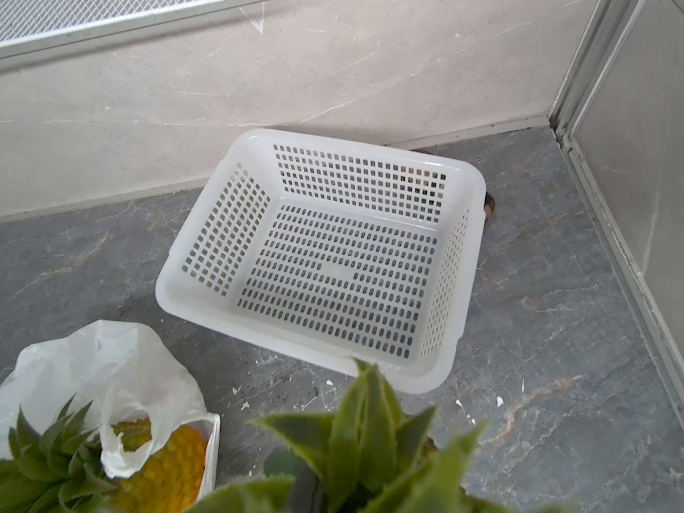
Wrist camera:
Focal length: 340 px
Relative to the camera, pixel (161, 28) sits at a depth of 16.6 inches.
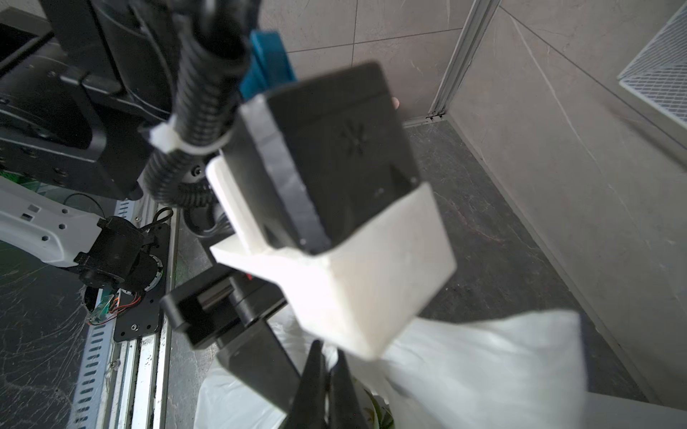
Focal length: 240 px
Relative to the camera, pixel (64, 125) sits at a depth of 4.8 inches.
